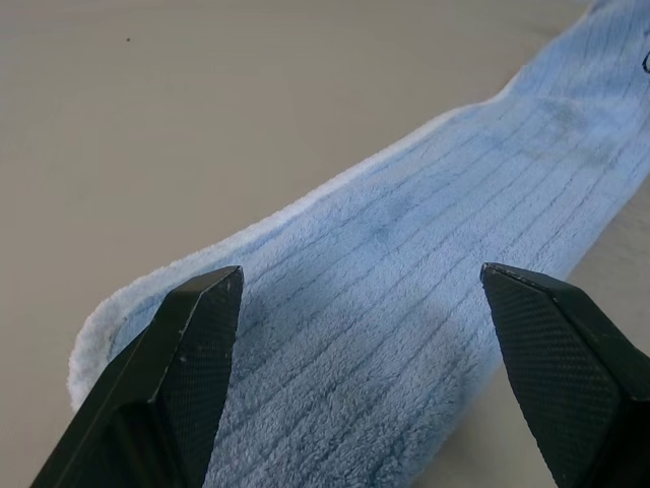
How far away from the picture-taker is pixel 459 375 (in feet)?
0.390

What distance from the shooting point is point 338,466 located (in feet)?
0.319

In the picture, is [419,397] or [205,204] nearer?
[419,397]

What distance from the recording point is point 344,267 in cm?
13.8

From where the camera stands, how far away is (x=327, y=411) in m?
0.105

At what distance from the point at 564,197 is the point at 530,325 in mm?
129

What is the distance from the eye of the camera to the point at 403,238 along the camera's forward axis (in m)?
0.152

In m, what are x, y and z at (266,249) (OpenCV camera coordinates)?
(-0.020, 0.001, 0.135)

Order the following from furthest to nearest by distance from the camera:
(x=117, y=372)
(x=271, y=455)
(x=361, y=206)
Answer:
(x=361, y=206) → (x=271, y=455) → (x=117, y=372)

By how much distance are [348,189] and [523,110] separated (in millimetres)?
126

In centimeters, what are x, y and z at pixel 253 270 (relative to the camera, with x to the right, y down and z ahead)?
(-2.3, 0.8, 13.0)

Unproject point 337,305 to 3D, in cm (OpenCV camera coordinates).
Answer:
(0.4, 1.9, 12.9)

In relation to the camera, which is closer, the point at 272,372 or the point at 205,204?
the point at 272,372

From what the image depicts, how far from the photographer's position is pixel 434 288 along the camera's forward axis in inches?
5.44

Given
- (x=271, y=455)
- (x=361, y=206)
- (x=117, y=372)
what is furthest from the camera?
(x=361, y=206)

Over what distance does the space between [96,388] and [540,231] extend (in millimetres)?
167

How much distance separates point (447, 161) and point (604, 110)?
0.110m

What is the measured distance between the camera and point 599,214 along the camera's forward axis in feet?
0.598

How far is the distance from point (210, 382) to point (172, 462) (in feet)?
0.055

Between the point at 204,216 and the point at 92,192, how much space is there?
5.0 centimetres

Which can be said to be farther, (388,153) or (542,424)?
(388,153)

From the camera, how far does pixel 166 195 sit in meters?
0.165

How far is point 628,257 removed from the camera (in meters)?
0.167
